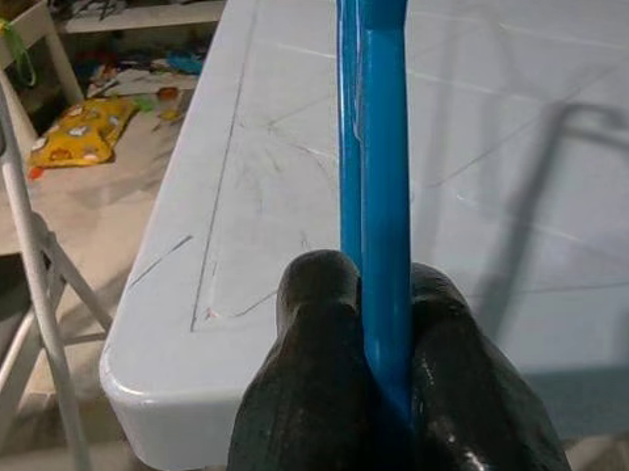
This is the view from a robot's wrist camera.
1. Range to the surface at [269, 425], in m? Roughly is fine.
around 0.06 m
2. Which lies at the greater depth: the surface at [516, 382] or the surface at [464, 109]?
the surface at [464, 109]
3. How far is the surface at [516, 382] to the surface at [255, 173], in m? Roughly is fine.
around 0.21 m
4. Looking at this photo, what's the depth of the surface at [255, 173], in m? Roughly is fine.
around 0.26 m
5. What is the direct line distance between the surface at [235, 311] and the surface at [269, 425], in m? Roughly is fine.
around 0.13 m
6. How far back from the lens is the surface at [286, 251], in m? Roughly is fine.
around 0.21 m
